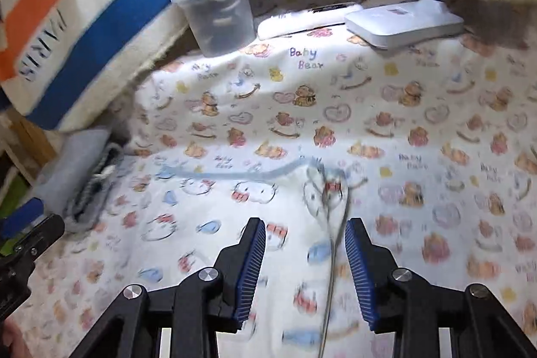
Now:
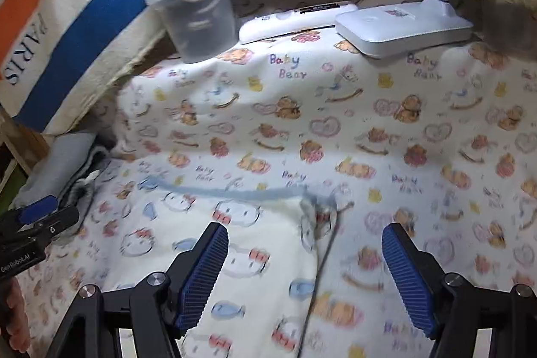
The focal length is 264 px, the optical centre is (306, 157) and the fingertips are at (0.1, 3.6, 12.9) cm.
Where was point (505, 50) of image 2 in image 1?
[491, 39]
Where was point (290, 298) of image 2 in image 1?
[309, 264]
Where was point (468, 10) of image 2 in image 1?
[459, 7]
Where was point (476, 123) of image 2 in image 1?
[470, 105]
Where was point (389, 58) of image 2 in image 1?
[394, 49]
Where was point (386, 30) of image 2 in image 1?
[391, 25]
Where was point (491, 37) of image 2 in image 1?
[479, 29]
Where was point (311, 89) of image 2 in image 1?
[327, 78]
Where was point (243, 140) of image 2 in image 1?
[260, 129]
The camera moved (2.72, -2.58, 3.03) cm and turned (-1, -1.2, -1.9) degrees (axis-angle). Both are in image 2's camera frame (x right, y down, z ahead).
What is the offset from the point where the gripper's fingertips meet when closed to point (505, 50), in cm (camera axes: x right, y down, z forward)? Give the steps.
In image 1: (491, 39)
Lens distortion: too large to triangulate
Estimated depth ≈ 19.0 cm
Right of the camera ≈ 19.8 cm
Down from the camera ≈ -10.7 cm
From the fingertips = (right, down, depth) - fingertips = (19.8, -10.7, 19.0) - (0.1, 3.6, 12.9) = (19.7, -14.3, 6.1) cm
Between the fingers? no
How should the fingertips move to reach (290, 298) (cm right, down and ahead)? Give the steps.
In image 1: (309, 264)
Lens distortion: too large to triangulate
Estimated depth ≈ 20.6 cm
Right of the camera ≈ -1.4 cm
Down from the camera ≈ 12.2 cm
From the fingertips = (right, down, depth) - fingertips = (-1.4, 12.2, 20.6) - (0.1, 3.6, 12.9) = (-1.5, 8.6, 7.7) cm
Between the fingers? no
